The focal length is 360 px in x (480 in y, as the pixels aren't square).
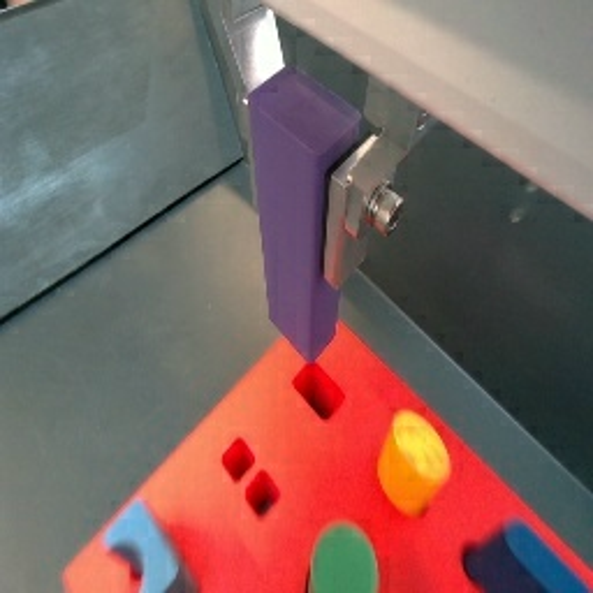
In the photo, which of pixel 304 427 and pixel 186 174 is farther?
pixel 186 174

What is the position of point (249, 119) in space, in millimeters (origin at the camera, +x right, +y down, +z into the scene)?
(-14, -47, 127)

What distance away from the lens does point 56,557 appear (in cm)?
26.7

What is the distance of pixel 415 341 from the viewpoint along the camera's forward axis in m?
0.35

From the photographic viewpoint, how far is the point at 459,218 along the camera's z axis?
0.30 meters

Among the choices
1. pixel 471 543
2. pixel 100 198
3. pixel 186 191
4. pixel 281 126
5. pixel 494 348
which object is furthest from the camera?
pixel 186 191

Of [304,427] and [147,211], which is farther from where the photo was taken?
[147,211]

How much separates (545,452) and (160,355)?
0.35m

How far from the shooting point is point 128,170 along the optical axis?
42.7 centimetres

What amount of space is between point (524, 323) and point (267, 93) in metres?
0.26

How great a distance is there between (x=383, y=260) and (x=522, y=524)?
0.22 metres

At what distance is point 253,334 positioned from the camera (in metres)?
0.36

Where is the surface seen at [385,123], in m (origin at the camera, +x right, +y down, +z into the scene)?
(0.029, -0.039, 0.109)

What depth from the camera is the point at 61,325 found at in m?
0.37

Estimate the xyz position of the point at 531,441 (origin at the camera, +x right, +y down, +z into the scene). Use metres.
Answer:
(0.206, 0.093, 0.304)

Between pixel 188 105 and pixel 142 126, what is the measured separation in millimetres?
63

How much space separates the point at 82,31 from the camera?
0.41 meters

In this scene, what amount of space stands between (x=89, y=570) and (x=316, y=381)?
7.06 inches

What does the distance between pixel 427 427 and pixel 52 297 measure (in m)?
0.39

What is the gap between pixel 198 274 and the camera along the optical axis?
39.9 centimetres

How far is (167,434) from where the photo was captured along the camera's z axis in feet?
1.02

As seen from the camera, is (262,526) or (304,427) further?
(304,427)

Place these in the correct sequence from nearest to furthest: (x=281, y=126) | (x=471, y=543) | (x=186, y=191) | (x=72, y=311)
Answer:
(x=281, y=126) < (x=471, y=543) < (x=72, y=311) < (x=186, y=191)
